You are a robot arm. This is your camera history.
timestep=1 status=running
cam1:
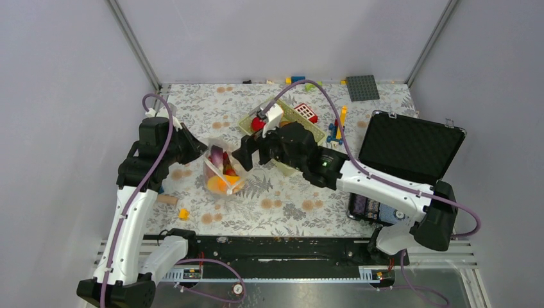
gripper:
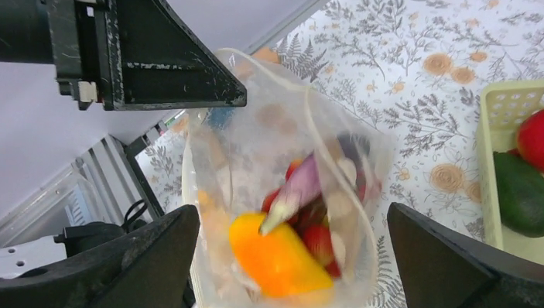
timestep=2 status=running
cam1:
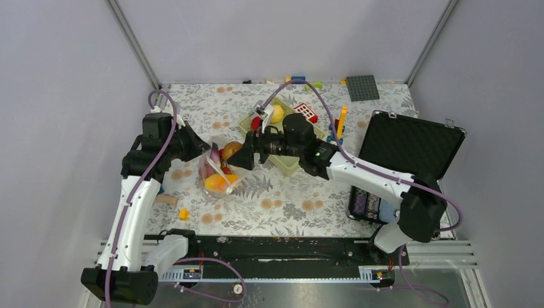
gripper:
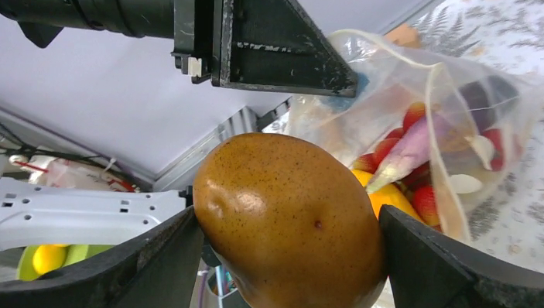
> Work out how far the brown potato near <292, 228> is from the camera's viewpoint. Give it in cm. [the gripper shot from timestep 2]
10.7 cm
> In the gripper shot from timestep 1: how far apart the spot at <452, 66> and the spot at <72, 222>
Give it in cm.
65.7 cm
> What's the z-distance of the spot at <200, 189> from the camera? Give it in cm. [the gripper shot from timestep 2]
12.1 cm
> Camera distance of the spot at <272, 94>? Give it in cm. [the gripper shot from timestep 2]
68.0 cm
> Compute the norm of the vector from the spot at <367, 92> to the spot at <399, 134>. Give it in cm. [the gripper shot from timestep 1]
8.8 cm
